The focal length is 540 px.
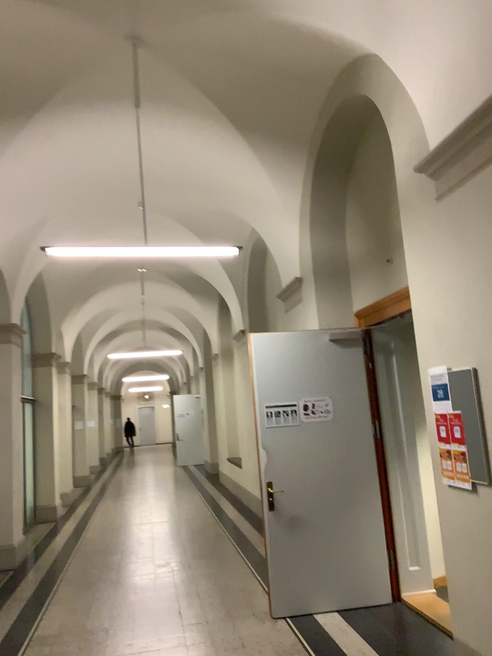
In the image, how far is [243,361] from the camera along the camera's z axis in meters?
4.88

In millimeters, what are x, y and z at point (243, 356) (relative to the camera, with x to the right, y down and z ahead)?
(-13, 315, 4867)

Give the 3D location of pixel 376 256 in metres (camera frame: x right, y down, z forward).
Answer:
(1.13, -0.55, 4.66)

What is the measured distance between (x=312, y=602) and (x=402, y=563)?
0.85 meters

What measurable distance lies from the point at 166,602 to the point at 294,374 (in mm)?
2235

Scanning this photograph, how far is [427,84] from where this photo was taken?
302 centimetres

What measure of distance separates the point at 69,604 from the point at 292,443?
7.79 feet

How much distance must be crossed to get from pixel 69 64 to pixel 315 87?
210cm

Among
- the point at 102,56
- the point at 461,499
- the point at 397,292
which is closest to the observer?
the point at 461,499

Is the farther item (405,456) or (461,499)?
(405,456)

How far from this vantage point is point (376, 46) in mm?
3447

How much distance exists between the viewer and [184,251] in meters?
4.33

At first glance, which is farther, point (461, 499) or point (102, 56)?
point (102, 56)

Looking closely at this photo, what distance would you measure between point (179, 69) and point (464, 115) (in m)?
2.96

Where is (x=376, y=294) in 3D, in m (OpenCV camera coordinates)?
(1.11, -0.22, 4.60)

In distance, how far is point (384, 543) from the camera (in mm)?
4617

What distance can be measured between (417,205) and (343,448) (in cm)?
232

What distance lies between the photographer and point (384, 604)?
4.39m

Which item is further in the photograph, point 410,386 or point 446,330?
point 410,386

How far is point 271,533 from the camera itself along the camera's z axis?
451 cm

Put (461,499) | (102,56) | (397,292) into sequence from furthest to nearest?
1. (102,56)
2. (397,292)
3. (461,499)

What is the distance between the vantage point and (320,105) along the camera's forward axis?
487 cm

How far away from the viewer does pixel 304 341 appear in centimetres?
487
